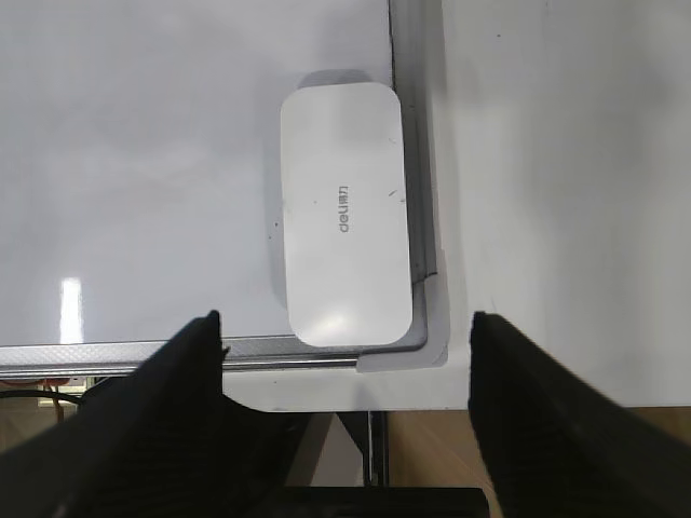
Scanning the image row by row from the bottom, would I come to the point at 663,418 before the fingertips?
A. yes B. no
A. yes
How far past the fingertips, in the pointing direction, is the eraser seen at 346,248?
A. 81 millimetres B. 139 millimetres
B. 139 millimetres
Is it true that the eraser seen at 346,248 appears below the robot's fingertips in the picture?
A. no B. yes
A. no
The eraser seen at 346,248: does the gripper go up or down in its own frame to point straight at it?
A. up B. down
B. down
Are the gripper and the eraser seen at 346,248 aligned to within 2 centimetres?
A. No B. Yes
A. No
